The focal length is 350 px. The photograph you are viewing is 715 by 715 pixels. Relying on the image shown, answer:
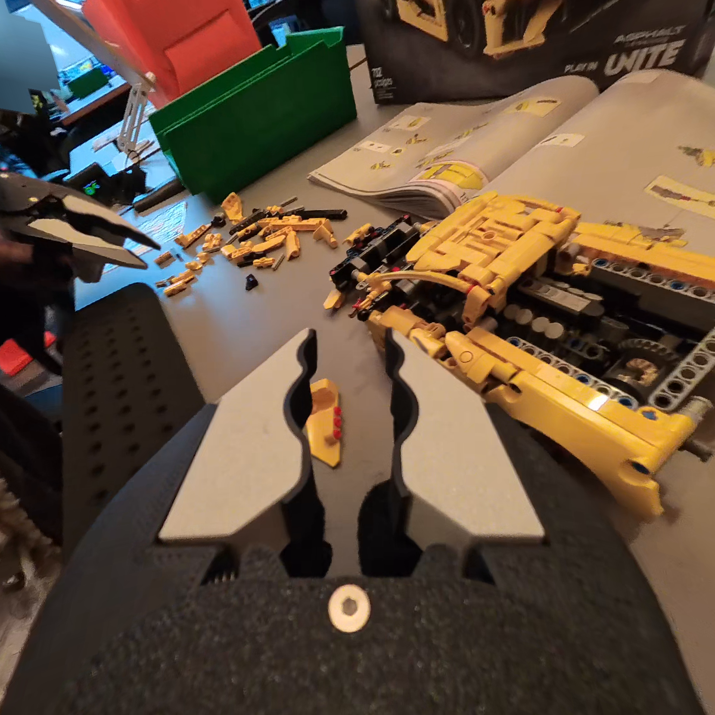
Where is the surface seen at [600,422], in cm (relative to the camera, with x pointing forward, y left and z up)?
(12.5, -8.8, -2.4)

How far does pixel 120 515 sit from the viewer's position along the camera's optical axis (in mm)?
65

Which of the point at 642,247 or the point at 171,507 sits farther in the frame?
the point at 642,247

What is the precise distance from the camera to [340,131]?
1.795 feet

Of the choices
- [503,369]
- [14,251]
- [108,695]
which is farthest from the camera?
[14,251]

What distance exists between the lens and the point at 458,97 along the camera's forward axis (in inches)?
18.04

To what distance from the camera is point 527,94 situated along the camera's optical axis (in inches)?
13.62

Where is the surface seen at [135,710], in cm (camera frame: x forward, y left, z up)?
(3.9, 2.6, -4.2)

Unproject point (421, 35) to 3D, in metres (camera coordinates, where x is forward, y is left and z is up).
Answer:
(0.441, -0.079, 0.394)

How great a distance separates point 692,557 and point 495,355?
104mm

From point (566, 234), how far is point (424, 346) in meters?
0.083

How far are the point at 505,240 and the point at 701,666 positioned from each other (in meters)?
0.176

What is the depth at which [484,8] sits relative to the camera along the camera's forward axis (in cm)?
37.9

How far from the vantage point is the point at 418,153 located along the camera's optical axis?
404mm

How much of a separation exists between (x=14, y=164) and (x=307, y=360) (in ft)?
11.715

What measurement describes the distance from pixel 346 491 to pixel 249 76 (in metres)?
0.725

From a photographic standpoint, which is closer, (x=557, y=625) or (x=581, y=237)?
(x=557, y=625)

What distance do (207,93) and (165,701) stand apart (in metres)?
0.775

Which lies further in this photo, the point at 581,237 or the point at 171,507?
the point at 581,237

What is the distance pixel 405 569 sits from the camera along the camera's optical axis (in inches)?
6.15

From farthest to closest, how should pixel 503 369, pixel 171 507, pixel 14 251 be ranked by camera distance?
pixel 14 251 → pixel 503 369 → pixel 171 507

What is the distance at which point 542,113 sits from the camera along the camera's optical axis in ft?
1.033

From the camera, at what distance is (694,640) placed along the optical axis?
4.56 inches
